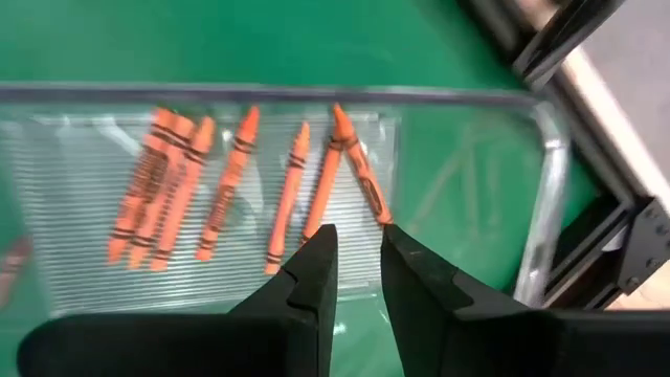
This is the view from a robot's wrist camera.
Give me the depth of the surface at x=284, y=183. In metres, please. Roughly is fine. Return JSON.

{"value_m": 0.20}

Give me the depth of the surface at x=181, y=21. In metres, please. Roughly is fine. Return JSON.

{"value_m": 0.16}

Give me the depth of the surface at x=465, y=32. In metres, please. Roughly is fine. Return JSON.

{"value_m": 0.19}

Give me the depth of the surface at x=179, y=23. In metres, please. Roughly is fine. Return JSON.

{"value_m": 0.16}

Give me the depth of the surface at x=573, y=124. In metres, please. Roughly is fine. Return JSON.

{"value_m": 0.21}

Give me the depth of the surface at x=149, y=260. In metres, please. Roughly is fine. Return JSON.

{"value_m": 0.19}

